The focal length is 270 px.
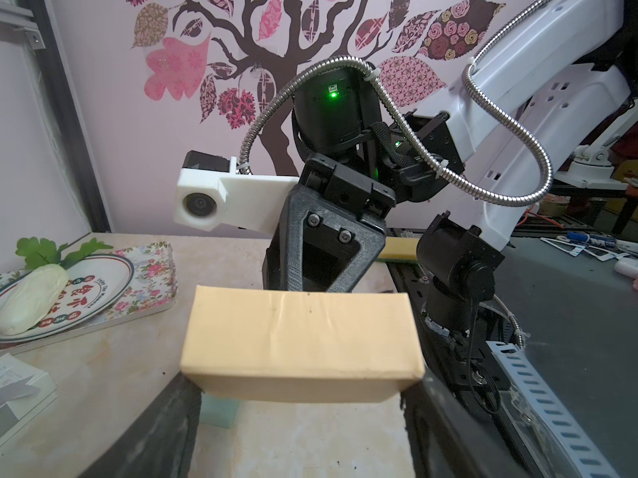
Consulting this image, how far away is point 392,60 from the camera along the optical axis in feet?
1.84

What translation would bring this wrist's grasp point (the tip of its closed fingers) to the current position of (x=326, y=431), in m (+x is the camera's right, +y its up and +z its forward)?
(0.014, -0.142, 0.194)

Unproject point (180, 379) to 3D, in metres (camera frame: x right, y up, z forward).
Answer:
(-0.043, -0.040, 0.080)

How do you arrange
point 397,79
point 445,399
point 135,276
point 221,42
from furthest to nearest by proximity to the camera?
1. point 397,79
2. point 221,42
3. point 135,276
4. point 445,399

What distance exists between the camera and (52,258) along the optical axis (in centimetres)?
44.8

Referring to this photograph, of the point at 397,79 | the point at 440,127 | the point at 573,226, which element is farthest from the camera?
the point at 573,226

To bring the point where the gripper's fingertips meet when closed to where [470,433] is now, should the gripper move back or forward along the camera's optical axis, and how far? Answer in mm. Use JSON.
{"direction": "back", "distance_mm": 29}

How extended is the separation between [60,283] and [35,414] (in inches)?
7.94

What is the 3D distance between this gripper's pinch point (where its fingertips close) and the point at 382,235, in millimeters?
104

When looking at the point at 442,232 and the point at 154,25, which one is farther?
the point at 154,25

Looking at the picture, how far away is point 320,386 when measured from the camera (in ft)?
0.29

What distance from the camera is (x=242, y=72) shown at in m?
0.55

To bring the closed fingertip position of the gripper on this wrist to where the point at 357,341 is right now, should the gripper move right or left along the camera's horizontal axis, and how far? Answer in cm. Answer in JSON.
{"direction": "right", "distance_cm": 2.0}

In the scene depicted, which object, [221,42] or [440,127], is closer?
[440,127]

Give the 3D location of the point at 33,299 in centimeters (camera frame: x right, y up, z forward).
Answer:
(-40.7, -8.1, 35.1)

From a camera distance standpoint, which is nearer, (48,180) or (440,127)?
(440,127)

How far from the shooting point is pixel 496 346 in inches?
15.71

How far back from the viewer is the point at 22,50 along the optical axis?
44.1 centimetres

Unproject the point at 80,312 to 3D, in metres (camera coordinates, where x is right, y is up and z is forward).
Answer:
(-0.367, -0.105, 0.385)

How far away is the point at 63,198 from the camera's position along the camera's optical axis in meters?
0.55

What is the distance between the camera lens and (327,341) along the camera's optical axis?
0.09 m

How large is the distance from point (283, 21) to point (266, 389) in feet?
2.03

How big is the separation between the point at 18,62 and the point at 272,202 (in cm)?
64.3

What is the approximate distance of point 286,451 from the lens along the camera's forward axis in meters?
0.27

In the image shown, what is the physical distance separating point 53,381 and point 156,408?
0.34 meters

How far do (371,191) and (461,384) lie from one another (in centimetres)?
28.9

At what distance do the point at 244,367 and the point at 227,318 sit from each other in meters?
0.01
